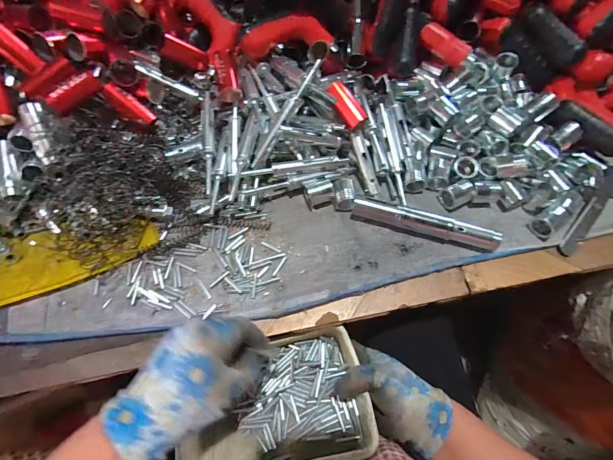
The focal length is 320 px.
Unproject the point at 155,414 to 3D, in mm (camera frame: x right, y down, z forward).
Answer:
(-106, 129, 223)

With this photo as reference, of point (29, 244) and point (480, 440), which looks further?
point (29, 244)

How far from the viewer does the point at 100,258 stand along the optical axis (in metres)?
0.386

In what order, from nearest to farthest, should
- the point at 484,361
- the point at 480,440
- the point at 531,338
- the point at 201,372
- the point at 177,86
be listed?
the point at 201,372, the point at 480,440, the point at 177,86, the point at 531,338, the point at 484,361

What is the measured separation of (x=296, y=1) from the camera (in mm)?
440

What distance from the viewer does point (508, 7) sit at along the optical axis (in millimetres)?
462

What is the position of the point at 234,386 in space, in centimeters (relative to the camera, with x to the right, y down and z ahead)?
(-5.9, 12.8, 26.0)

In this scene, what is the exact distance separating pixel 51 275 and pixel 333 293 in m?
0.339

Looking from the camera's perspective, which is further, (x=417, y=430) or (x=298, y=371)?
(x=298, y=371)

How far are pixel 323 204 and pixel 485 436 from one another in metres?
0.309

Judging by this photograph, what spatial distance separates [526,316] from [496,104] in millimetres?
500

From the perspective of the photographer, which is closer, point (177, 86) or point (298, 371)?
point (298, 371)

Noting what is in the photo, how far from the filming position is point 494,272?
1.293 feet

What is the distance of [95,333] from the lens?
13.85 inches

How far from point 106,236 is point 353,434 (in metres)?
0.374

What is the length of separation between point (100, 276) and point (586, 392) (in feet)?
2.810

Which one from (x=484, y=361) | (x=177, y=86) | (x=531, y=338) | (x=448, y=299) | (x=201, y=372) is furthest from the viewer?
(x=484, y=361)

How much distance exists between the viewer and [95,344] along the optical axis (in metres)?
0.348

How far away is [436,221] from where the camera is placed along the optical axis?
390mm

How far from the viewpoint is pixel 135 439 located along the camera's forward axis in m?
0.215

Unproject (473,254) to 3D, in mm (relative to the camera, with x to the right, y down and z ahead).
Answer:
(211, 30, 401)

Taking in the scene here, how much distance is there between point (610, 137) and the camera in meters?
0.391

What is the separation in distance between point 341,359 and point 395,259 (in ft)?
0.462
